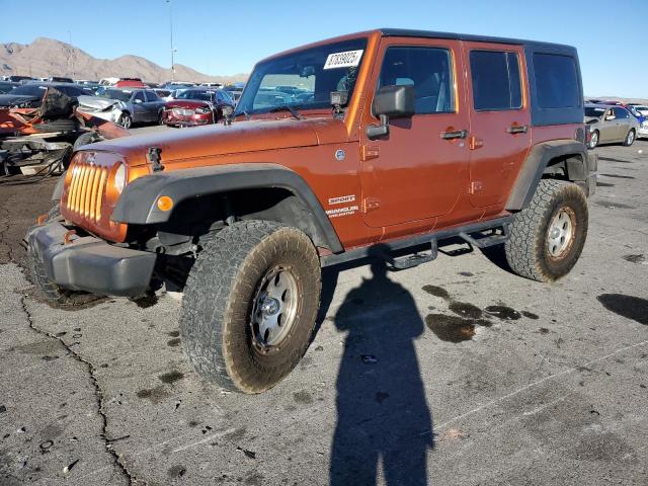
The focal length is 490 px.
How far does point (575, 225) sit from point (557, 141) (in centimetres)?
84

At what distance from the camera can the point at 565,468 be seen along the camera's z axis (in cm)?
222

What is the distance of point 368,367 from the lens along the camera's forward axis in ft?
10.2

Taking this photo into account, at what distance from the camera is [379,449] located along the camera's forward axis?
234cm

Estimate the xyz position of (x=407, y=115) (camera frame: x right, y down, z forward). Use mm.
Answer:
(534, -812, 3139)

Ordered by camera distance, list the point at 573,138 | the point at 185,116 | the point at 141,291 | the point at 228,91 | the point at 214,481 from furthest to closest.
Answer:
the point at 228,91, the point at 185,116, the point at 573,138, the point at 141,291, the point at 214,481

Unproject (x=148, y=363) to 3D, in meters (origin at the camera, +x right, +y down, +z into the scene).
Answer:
(-1.12, 0.77, 3.12)

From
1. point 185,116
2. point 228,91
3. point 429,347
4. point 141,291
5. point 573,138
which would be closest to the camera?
point 141,291

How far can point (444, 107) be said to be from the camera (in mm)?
3613

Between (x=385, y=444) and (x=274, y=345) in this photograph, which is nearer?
(x=385, y=444)

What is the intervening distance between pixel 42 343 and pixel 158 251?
3.96ft

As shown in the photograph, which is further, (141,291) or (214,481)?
(141,291)

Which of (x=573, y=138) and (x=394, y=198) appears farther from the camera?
(x=573, y=138)

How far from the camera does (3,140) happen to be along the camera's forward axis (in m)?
9.41

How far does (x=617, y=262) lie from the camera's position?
17.4 feet

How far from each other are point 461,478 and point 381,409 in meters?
0.59

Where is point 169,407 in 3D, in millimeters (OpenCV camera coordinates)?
(-839, 894, 2668)

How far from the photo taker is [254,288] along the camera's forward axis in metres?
2.63

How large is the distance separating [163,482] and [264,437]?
0.51 metres

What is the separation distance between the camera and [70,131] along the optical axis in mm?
9766

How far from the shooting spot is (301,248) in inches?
113

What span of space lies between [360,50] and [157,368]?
2.43 metres

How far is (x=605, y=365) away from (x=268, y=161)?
248 centimetres
